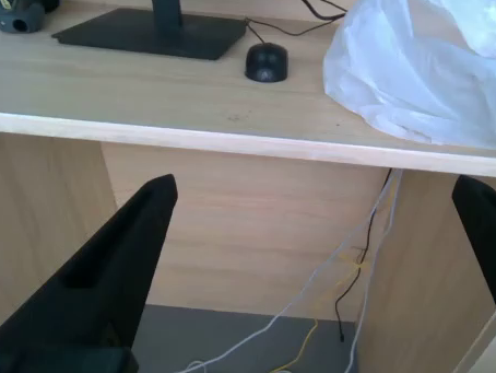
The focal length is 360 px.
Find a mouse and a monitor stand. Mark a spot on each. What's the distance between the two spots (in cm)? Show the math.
Mouse: at (268, 56), depth ≈ 40.2 cm
Monitor stand: at (166, 33), depth ≈ 49.5 cm
Gap across the image ≈ 16.3 cm
Depth gap = 49.5 − 40.2 = 9.3 cm
Straight-line distance = √(gap across the image² + depth gap²) = √(16.3² + 9.3²) = 18.8 cm
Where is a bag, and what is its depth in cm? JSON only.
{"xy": [456, 74], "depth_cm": 26.3}
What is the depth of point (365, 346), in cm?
99.6
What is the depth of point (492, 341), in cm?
47.1
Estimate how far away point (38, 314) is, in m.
0.07
